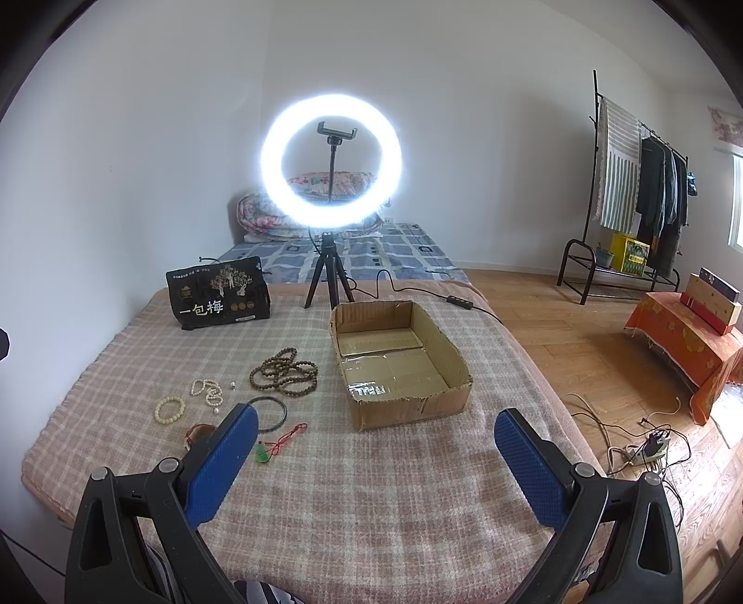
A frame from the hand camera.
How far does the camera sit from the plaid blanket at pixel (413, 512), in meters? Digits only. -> 0.262
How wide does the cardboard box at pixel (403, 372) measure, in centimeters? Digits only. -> 19.2
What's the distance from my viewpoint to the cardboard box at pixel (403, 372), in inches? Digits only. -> 18.4
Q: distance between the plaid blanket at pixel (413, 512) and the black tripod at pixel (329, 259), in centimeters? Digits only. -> 48.7
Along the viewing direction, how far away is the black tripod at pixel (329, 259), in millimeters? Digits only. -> 581
